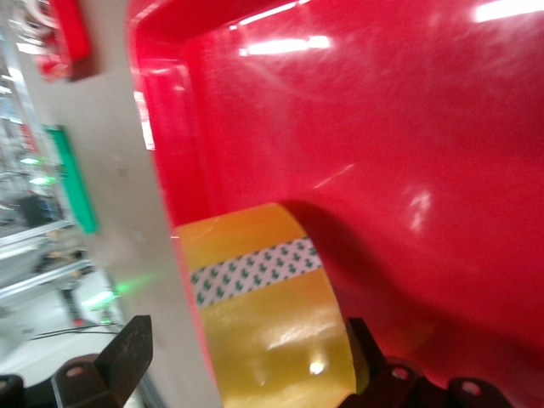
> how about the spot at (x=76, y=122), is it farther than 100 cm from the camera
nope
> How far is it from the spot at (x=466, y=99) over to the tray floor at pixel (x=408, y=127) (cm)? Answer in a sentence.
In the real scene, the spot at (x=466, y=99) and the tray floor at pixel (x=408, y=127) are separated by 2.0 cm, point to point.
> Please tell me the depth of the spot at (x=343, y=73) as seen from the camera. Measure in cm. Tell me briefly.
The depth of the spot at (x=343, y=73) is 12.3 cm.
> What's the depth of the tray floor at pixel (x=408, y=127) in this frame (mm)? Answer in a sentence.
The tray floor at pixel (x=408, y=127) is at a depth of 110 mm.
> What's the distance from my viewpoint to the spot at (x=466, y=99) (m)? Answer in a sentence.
The camera is separated from the spot at (x=466, y=99) by 0.094 m.
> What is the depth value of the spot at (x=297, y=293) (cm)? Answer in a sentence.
In camera coordinates, the spot at (x=297, y=293) has a depth of 11.8 cm.
